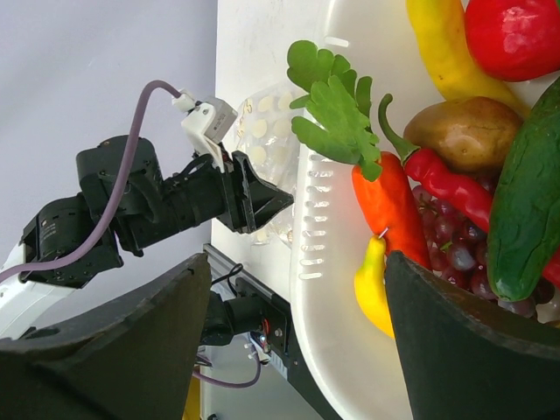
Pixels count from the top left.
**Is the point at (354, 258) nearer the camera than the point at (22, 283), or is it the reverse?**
the point at (354, 258)

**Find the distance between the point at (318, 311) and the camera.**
about 30.1 centimetres

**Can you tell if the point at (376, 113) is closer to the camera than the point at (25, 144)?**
yes

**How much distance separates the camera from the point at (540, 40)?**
about 20.3 centimetres

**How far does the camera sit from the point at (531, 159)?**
about 16.9 centimetres

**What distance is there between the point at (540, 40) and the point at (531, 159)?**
about 8.5 centimetres

